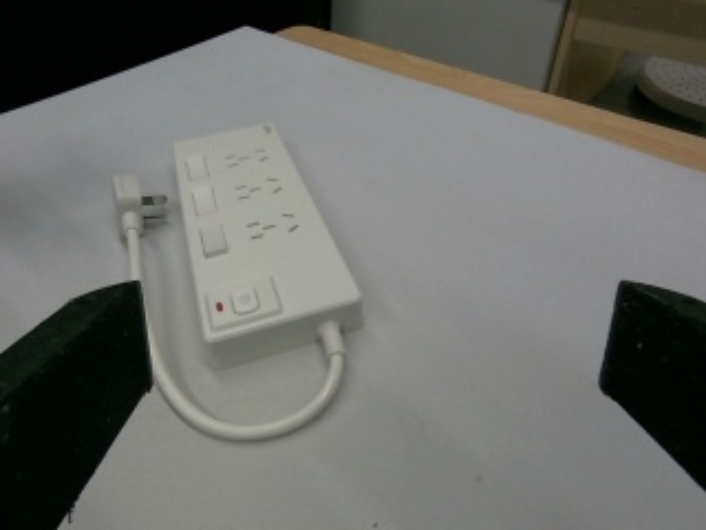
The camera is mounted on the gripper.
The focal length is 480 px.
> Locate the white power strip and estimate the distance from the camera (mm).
(259, 237), 293 mm
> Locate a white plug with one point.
(131, 197)
